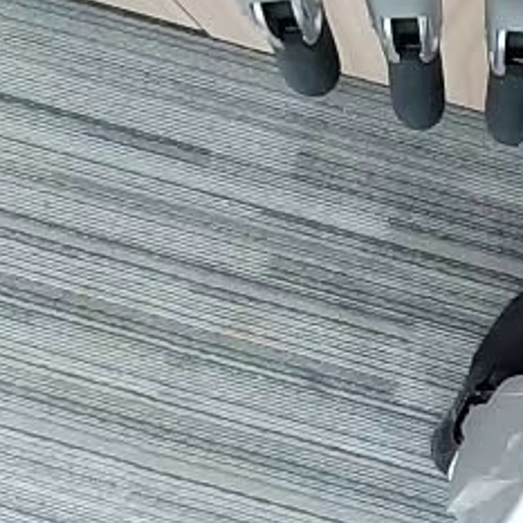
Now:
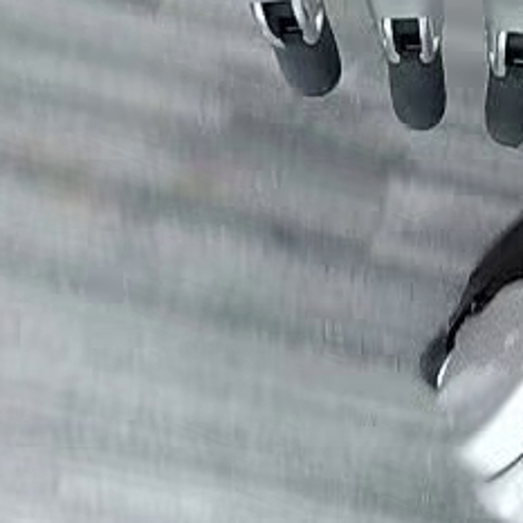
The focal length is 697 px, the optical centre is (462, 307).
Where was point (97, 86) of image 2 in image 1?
[150, 233]
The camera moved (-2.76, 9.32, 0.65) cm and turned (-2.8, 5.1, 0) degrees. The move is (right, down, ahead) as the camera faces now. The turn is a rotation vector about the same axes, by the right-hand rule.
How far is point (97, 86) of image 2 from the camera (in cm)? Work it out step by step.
Match in image 1: (150, 233)
Lens distortion: small
With the camera's turn undone = (150, 233) rotated by (2.8, -5.1, 0) degrees = (70, 194)
Shift in y = 194 − 86 = 108 px
Pixels from centre = 194 − 307 = -113 px
Depth = (focal length × move down − pixels from centre × move ahead) / shift = (697 × 9.32 − (-113) × 0.65) / 108 = (6496.04 − (-73.45)) / 108 = 6569.49 / 108 = 60.8 cm
